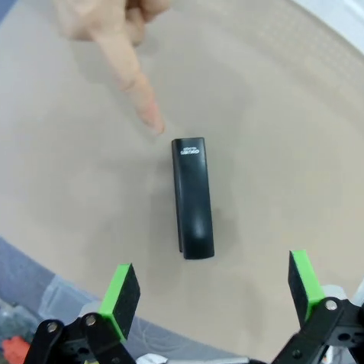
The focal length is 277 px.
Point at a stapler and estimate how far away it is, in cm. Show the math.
Position in the image: (194, 199)
Opposite edges: (188, 138), (197, 259)
Size in the image = √((197 - 188)² + (259 - 138)²) = 121 px
Physical size ≈ 11.0 cm
Distance from the camera = focal length × physical size / size in the image = 277 × 11.0 / 121 = 25.2 cm
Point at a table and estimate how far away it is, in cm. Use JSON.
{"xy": [306, 152], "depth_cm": 29.7}
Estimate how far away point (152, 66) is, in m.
0.279
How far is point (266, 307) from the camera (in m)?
0.311
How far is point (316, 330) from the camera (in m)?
0.073
